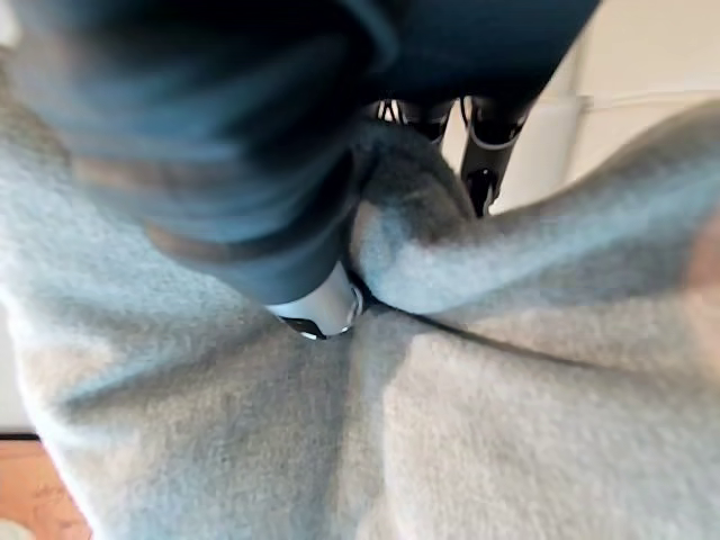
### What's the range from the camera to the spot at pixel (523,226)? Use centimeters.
7.4

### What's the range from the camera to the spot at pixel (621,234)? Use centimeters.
6.9

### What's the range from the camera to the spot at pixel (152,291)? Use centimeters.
8.4

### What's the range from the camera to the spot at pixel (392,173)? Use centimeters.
9.2

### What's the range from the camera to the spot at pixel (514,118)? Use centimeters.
11.2

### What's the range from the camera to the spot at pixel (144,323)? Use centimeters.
8.6

